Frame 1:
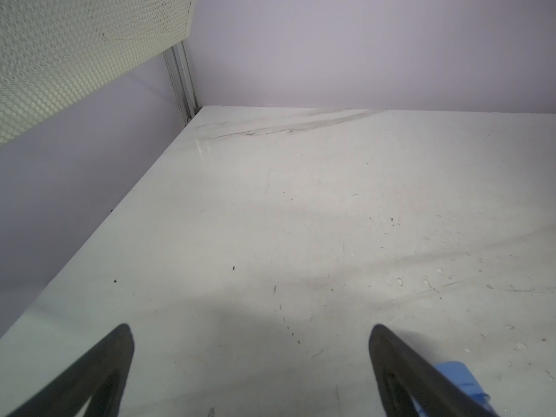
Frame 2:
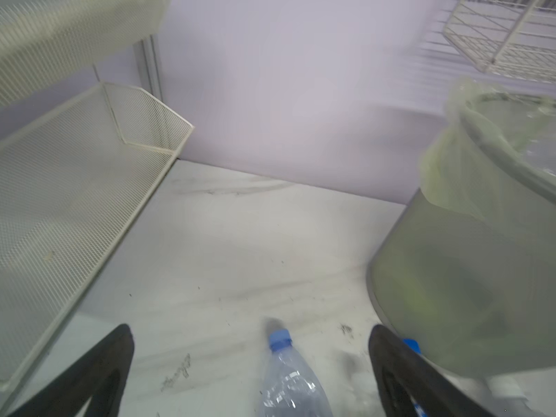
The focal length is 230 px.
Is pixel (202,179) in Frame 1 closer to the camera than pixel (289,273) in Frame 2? Yes.
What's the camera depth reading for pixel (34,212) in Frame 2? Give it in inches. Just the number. 9.2
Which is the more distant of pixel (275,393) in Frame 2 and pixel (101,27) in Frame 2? pixel (275,393) in Frame 2
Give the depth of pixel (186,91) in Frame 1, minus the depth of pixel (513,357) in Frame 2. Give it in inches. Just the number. 5.3
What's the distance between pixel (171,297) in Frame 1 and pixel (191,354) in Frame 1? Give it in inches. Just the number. 1.9
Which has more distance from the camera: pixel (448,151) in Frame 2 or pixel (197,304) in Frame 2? pixel (197,304) in Frame 2
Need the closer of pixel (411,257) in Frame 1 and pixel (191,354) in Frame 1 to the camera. pixel (191,354) in Frame 1
